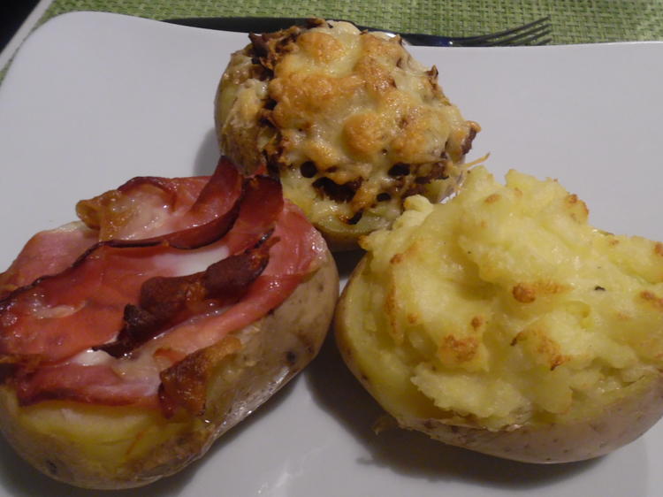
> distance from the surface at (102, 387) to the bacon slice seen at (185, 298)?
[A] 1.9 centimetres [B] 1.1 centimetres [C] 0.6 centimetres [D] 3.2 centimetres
[D] 3.2 centimetres
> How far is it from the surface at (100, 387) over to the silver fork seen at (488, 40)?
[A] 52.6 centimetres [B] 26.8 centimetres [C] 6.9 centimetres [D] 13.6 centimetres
[B] 26.8 centimetres
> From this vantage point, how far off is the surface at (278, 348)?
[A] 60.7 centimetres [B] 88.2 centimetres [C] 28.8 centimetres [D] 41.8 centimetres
[C] 28.8 centimetres
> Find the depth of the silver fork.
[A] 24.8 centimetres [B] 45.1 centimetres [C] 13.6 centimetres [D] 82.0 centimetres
[B] 45.1 centimetres
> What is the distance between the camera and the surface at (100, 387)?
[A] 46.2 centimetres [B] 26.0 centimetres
[B] 26.0 centimetres
